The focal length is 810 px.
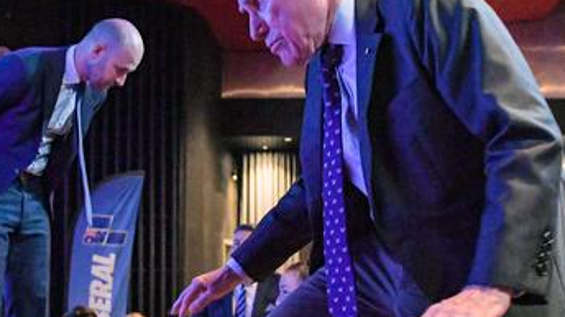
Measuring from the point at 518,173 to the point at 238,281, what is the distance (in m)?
0.76

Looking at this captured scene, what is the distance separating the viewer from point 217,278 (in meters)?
1.73

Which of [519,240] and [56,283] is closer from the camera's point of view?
[519,240]

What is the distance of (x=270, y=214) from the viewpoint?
5.77ft

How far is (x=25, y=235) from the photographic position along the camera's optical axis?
8.41 ft

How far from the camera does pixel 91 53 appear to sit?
2.49 meters

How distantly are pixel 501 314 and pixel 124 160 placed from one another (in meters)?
6.70

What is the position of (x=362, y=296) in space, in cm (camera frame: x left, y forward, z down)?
(-14, 146, 25)

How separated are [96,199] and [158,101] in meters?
1.17

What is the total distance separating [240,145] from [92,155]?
291 cm

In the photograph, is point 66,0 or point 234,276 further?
point 66,0

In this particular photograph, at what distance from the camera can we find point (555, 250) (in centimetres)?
126

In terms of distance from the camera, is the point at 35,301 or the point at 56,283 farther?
the point at 56,283

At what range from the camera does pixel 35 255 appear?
2583 mm

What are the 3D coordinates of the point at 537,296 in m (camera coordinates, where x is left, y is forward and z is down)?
(-0.38, 1.19, 0.21)

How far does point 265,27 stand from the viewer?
146cm

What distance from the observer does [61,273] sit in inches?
270

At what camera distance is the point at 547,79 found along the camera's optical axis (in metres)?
9.55

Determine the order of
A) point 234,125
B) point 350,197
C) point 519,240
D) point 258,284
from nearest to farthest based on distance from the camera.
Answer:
point 519,240
point 350,197
point 258,284
point 234,125

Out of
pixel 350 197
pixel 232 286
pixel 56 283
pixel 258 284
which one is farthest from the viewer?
pixel 56 283

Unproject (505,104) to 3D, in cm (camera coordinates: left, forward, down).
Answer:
(-33, 118, -8)

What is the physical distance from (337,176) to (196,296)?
0.48 m

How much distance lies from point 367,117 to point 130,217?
6.12 m
